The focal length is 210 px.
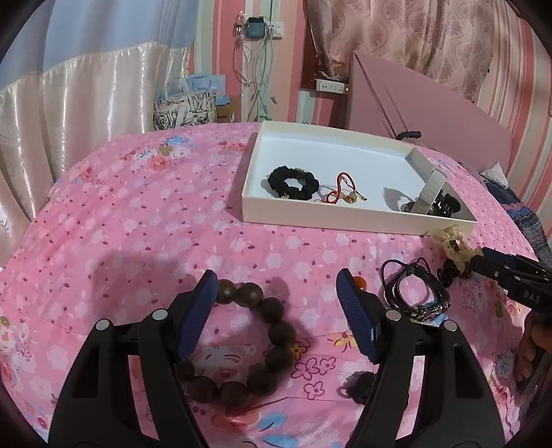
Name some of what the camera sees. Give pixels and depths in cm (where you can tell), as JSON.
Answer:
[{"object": "pink flowered bedspread", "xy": [137, 224], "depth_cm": 19.6}, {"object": "black scrunchie", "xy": [293, 181], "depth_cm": 27.1}, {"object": "bead bracelet", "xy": [248, 344]}]

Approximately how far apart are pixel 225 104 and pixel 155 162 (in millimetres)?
590

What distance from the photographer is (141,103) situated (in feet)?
1.379

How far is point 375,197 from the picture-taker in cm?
26.8

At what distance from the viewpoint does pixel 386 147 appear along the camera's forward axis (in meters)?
0.379

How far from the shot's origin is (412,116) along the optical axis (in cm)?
90.0

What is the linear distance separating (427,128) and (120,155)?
4.585 ft

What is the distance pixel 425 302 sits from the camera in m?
0.154

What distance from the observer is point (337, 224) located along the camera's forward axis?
0.212 metres

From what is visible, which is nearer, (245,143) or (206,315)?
(206,315)

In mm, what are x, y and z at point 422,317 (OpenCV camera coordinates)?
(123, 82, 134)

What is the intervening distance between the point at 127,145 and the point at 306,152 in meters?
0.358

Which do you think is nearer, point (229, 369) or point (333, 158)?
point (229, 369)

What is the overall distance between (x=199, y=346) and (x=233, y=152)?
28.4cm

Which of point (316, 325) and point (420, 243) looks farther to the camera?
point (420, 243)

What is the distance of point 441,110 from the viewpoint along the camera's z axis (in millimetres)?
873

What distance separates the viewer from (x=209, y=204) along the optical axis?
232mm

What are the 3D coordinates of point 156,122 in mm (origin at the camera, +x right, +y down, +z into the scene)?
(-389, -321, 568)
